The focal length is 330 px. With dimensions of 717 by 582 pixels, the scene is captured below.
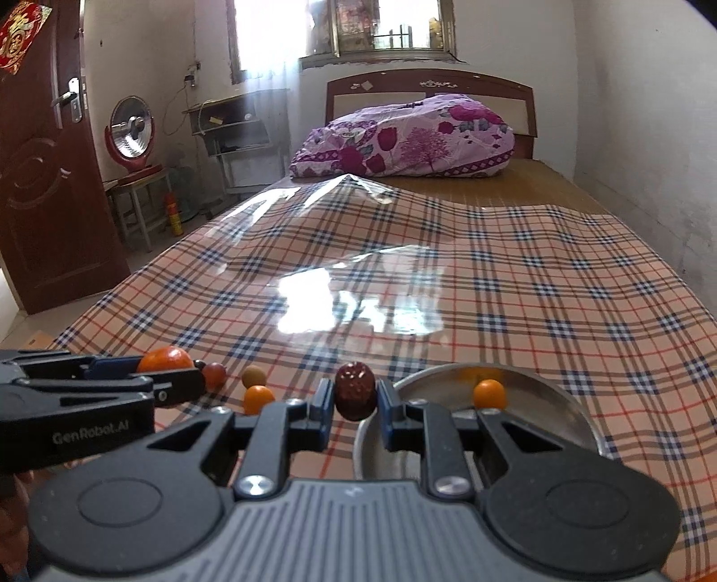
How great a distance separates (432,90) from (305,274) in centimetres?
161.7

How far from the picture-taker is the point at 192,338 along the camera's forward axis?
0.425 m

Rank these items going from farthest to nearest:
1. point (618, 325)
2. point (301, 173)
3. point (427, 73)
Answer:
1. point (427, 73)
2. point (301, 173)
3. point (618, 325)

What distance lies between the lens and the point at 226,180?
6.927ft

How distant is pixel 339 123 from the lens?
3.723 ft

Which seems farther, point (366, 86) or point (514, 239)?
point (366, 86)

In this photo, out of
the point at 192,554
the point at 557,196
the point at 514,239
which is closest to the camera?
the point at 192,554

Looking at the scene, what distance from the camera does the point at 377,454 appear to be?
0.847ft

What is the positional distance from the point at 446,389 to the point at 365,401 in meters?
0.205

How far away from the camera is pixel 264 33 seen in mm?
1574

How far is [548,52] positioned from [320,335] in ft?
7.121

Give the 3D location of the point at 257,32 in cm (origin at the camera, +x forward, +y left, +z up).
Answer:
(157.2, 65.3, 184.4)

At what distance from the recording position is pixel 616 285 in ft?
1.442

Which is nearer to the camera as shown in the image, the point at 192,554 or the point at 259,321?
the point at 192,554

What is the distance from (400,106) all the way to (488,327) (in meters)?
1.047

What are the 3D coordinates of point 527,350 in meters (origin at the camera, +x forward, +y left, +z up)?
(0.362, -0.204, -0.048)

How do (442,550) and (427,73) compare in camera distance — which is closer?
(442,550)

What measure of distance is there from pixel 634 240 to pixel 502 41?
5.529 feet

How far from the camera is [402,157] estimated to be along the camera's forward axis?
1039 millimetres

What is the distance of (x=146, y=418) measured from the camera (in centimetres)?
11.0

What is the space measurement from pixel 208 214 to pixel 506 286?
2.008 metres

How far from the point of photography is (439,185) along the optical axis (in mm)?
989

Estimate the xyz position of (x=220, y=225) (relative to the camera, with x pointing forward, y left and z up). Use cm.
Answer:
(67.0, 29.6, 18.4)
